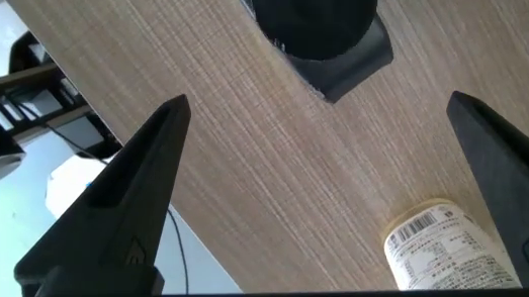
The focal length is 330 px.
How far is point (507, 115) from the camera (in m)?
0.215
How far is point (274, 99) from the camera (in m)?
0.219
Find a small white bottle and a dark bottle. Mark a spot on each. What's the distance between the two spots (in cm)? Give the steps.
Small white bottle: at (454, 255), depth ≈ 17.0 cm
Dark bottle: at (313, 2), depth ≈ 8.4 cm
Difference in the image plane ≈ 12.7 cm
Depth difference = 17.0 − 8.4 = 8.6 cm
Distance = √(difference in the image plane² + depth difference²) = √(12.7² + 8.6²) = 15.3 cm
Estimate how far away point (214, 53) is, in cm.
21.4
